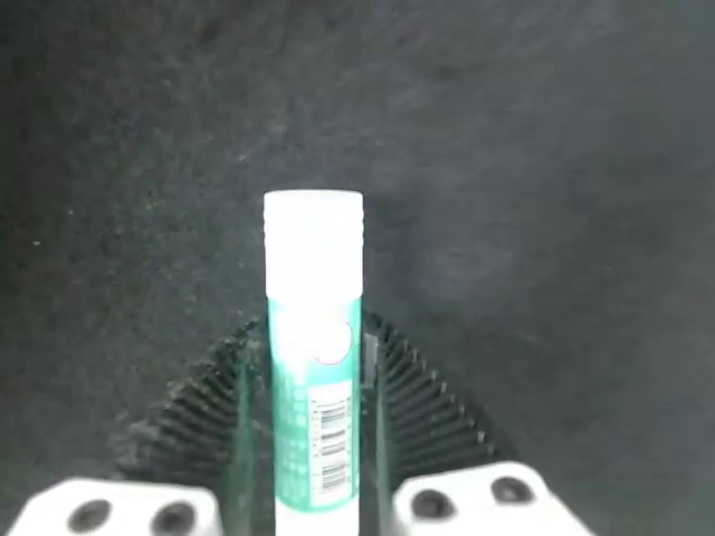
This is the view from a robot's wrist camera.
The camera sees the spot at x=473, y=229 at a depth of 15.5 cm.
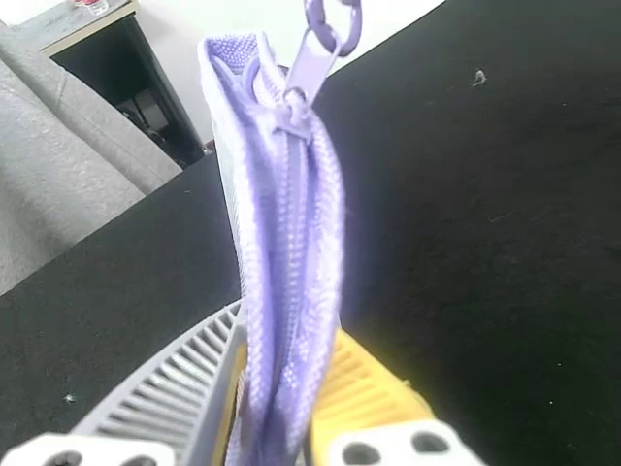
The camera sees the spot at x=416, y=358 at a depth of 26.8 cm.
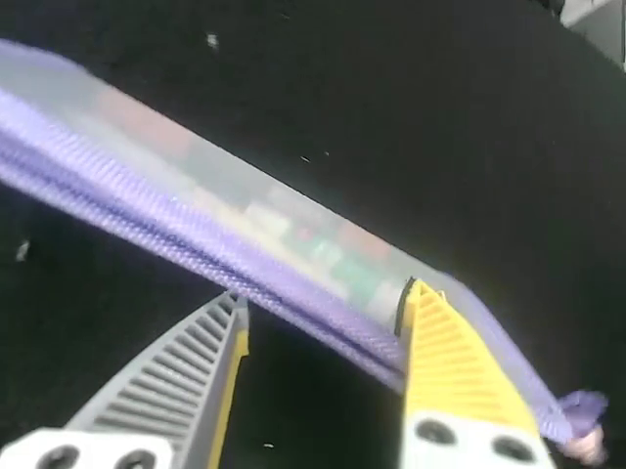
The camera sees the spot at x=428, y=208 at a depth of 26.3 cm.
